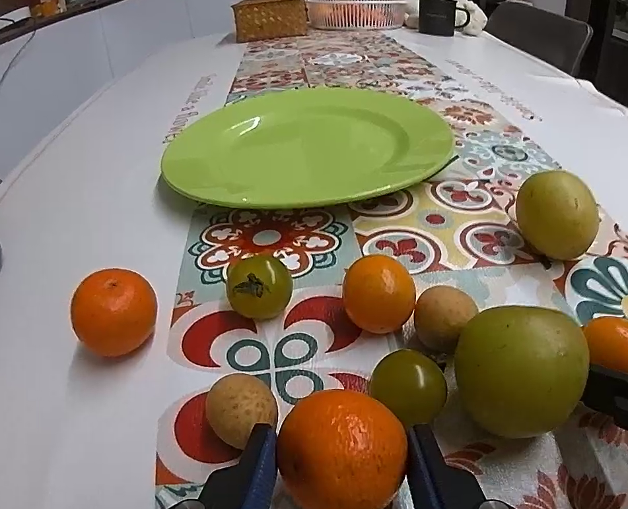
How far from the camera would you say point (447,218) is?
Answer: By my estimate, point (447,218) is 23.6 cm from the camera.
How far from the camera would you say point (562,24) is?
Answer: By my estimate, point (562,24) is 64.6 cm from the camera.
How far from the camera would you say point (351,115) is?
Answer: By my estimate, point (351,115) is 35.2 cm from the camera.
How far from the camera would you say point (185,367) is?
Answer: By my estimate, point (185,367) is 16.6 cm from the camera.
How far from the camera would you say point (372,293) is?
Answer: By my estimate, point (372,293) is 15.8 cm from the camera.
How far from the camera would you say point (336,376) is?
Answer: By my estimate, point (336,376) is 15.7 cm from the camera.
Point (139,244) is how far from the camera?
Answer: Along the camera's viewing axis, point (139,244) is 24.2 cm out.
